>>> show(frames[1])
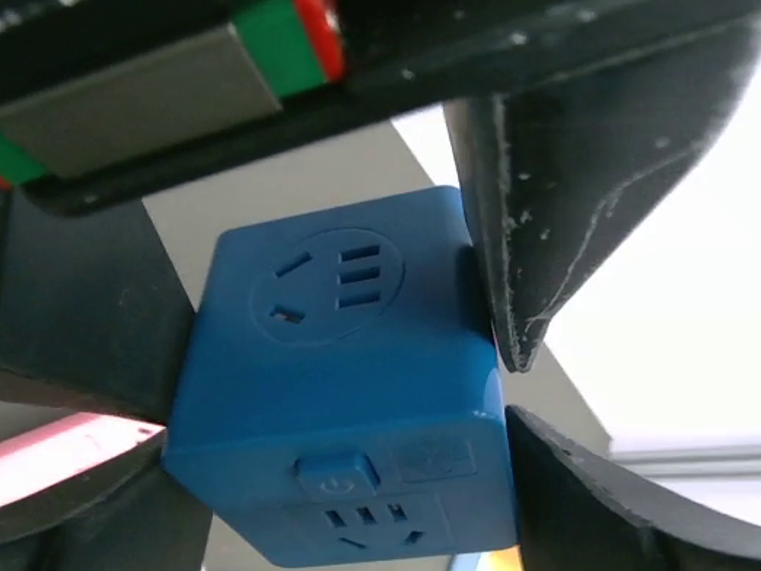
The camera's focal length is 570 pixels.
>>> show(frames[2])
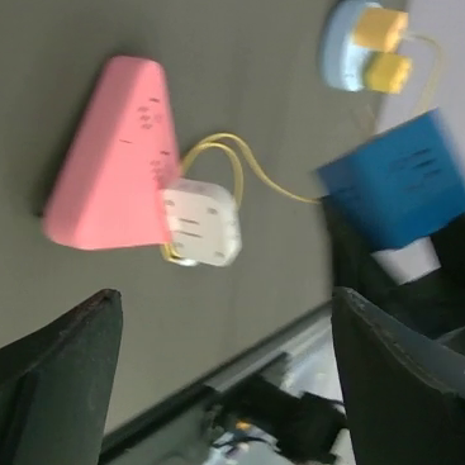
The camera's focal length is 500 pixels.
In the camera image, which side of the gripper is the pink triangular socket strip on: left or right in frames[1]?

Left

